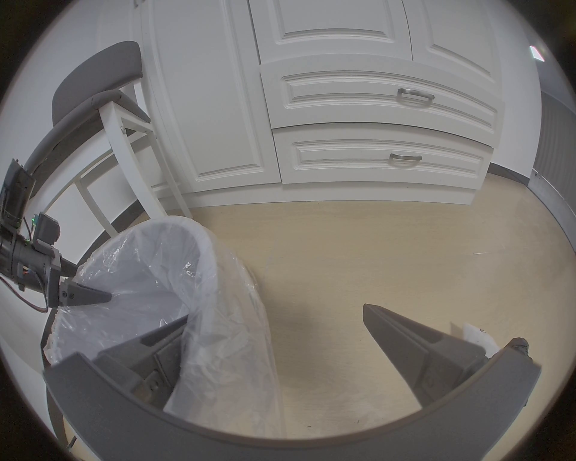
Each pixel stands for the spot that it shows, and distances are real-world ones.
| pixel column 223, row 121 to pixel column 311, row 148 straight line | 0.29m |
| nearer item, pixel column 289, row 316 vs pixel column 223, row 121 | pixel column 289, row 316 |
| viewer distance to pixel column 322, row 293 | 0.30m |
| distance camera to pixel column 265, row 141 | 0.43m |
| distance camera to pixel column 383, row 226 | 0.41m |
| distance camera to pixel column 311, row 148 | 0.42m |
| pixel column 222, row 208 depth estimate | 0.63m |
